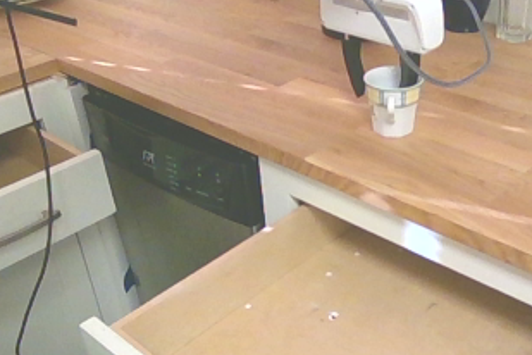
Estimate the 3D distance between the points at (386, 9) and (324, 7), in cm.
11.9
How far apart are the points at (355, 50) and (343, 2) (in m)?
0.070
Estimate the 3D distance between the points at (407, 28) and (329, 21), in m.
0.148
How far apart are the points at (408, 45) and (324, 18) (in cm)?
15.9
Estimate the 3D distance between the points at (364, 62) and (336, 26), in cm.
6.6
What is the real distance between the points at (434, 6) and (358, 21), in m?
0.122
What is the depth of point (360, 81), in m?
0.986
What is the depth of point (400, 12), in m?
0.858
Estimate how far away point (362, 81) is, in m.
0.988
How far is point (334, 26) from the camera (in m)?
0.956
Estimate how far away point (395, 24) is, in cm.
87.0
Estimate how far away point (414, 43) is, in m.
0.860
